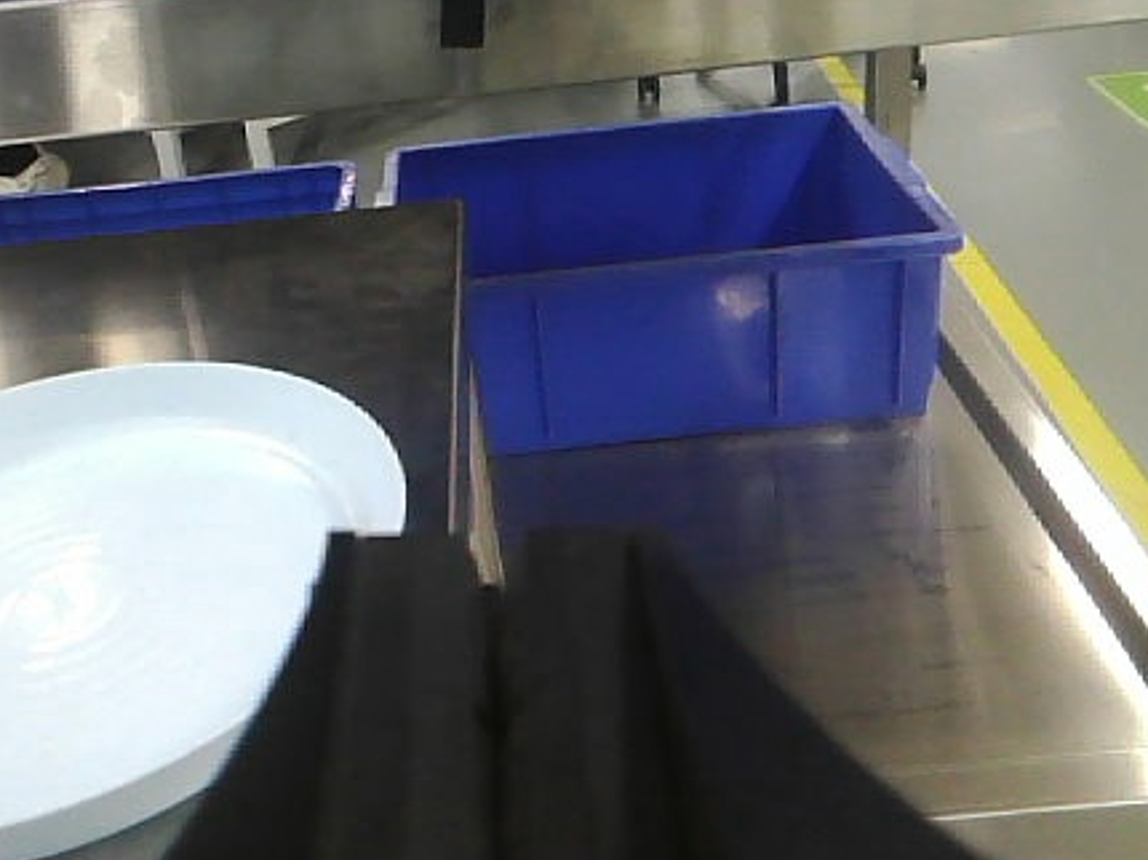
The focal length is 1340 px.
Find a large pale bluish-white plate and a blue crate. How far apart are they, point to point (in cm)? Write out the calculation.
Large pale bluish-white plate: at (1, 631), depth ≈ 33.6 cm
Blue crate: at (703, 276), depth ≈ 106.5 cm
Difference in the image plane ≈ 29.9 cm
Depth difference = 106.5 − 33.6 = 72.9 cm
Straight-line distance = √(difference in the image plane² + depth difference²) = √(29.9² + 72.9²) = 78.8 cm
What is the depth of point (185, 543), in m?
0.36
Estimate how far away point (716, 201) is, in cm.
125.3
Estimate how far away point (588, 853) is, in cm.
8.2
